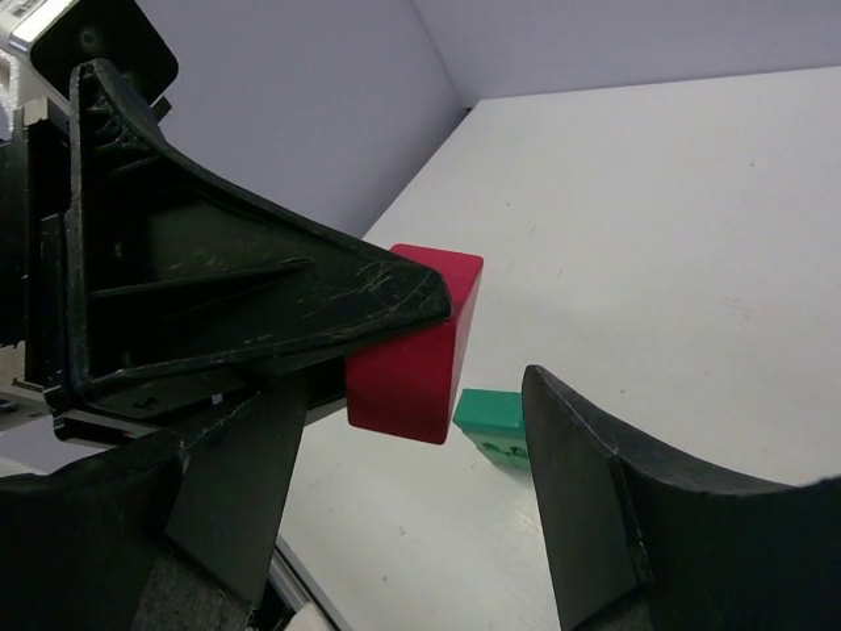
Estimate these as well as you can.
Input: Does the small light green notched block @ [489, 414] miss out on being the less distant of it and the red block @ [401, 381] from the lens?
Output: yes
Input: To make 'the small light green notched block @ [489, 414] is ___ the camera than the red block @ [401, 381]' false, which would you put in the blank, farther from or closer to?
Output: closer to
